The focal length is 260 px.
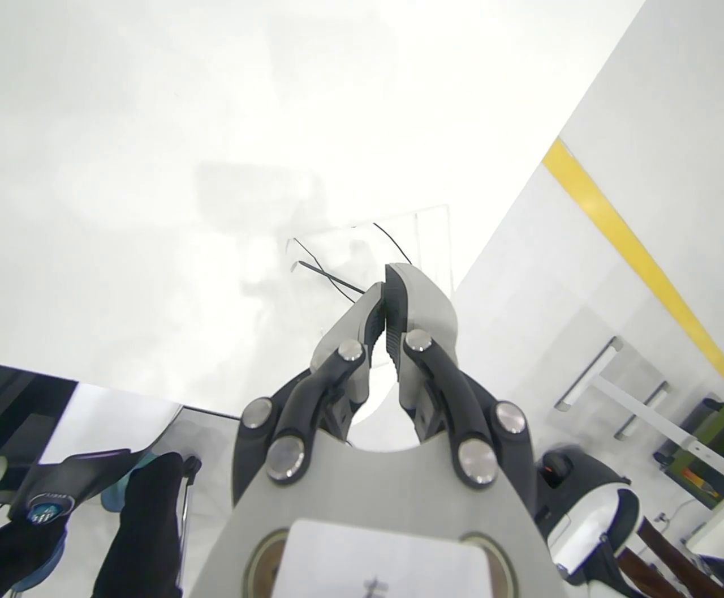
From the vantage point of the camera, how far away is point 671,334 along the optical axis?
1.434 metres

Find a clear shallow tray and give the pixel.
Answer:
(430,226)

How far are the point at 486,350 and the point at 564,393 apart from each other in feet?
2.111

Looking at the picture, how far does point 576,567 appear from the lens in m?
1.303

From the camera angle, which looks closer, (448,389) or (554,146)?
(448,389)

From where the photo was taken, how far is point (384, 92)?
154 millimetres

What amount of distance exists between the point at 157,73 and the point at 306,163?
3.09 inches

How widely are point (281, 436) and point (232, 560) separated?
0.069 feet

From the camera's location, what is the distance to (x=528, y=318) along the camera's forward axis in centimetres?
113.1

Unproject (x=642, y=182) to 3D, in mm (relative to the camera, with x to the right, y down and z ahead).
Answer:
(1083, -406, 1057)

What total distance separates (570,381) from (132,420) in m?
1.729

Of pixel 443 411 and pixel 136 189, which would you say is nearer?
pixel 443 411

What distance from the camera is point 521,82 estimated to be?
0.174 meters

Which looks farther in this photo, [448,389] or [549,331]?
[549,331]

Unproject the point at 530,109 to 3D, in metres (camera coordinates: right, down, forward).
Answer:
(0.106, -0.123, 0.182)

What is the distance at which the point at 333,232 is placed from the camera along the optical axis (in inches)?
6.79

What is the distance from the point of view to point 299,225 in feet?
0.542

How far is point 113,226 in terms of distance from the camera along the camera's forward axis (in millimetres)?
140
